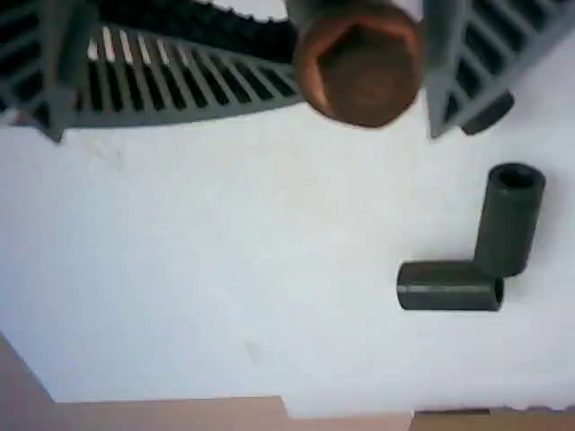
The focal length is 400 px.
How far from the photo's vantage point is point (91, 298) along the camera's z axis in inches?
8.98

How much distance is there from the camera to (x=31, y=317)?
22.0cm

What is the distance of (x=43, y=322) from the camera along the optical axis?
0.222m

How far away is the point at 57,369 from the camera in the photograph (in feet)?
0.724

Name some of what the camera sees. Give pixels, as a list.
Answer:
- copper bolt [360,63]

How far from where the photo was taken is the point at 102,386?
223 mm

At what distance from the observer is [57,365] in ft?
0.724
